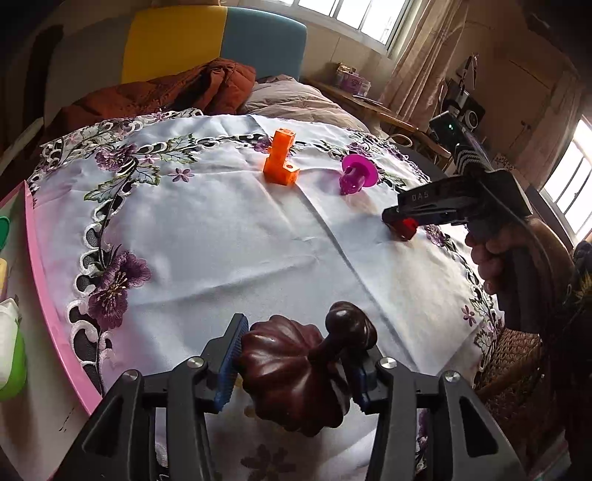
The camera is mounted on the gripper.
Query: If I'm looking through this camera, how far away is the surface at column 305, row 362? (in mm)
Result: Approximately 89 millimetres
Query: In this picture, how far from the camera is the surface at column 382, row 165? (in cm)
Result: Approximately 40.8 centimetres
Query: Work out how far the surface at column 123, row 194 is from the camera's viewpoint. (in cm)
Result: Approximately 17.5 centimetres
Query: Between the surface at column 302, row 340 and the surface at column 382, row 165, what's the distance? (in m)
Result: Approximately 0.421 metres
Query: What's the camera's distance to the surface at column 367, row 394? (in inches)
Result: Approximately 2.6 inches
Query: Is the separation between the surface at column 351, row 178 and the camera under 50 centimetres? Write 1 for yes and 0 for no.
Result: 1
